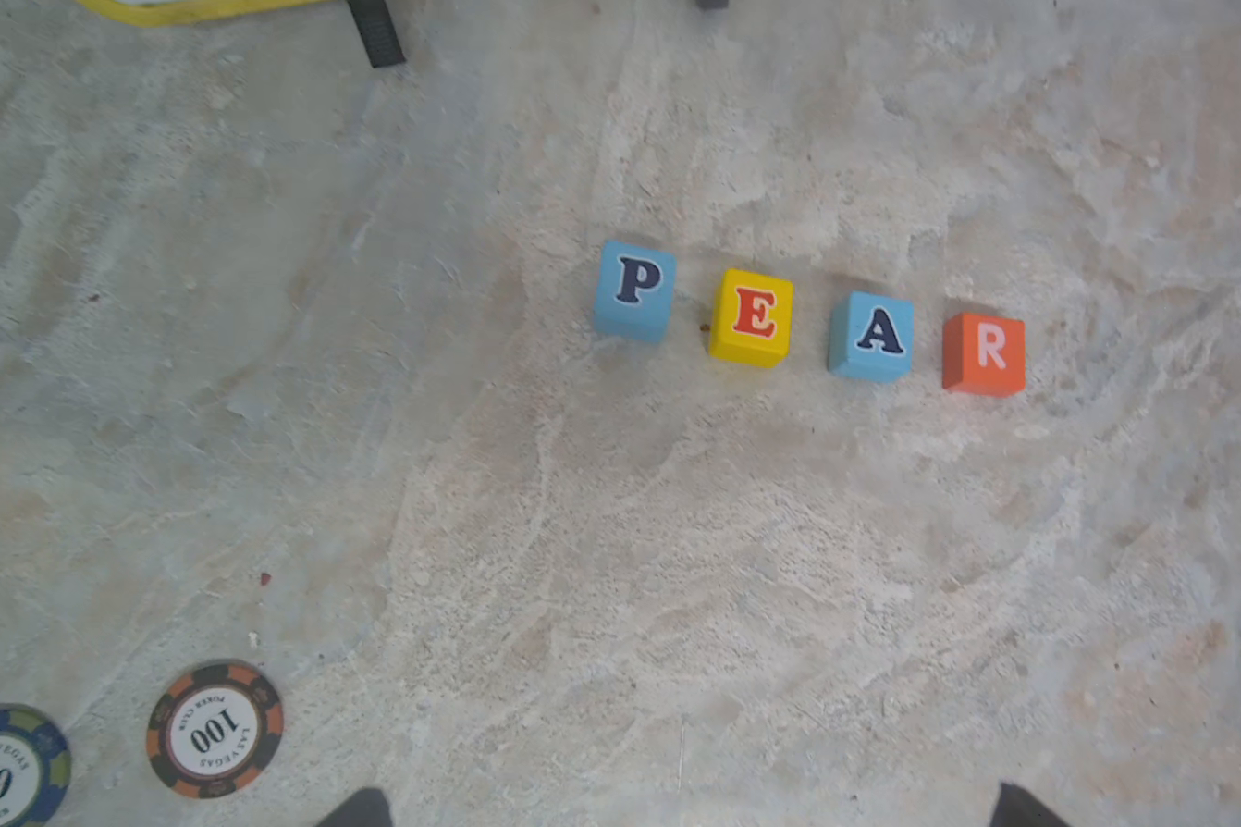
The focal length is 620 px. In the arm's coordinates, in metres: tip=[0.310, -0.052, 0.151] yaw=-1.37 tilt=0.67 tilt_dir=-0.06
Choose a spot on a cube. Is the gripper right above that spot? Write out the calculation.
Cube: pixel (632, 305)
Spot straight below the gripper: (622, 669)
Gap right in the image ≈ 0.000 m
Gap up in the image ≈ 0.125 m
Image right, in the arm's axes = (cos(yaw), sin(yaw)) = (cos(-1.37), sin(-1.37)) = (0.199, -0.980)
Image up, in the arm's axes = (-sin(yaw), cos(yaw)) = (0.980, 0.199)
Move = gap right · image right + gap up · image up = 0.000 · (0.199, -0.980) + 0.125 · (0.980, 0.199) = (0.122, 0.025) m
New position = tip + move = (0.310, -0.052) + (0.122, 0.025) = (0.432, -0.027) m
Distance to move = √(0.122² + 0.025²) = 0.125 m
Lined up (within 0.02 m)? 0.125 ≥ 0.02, so no
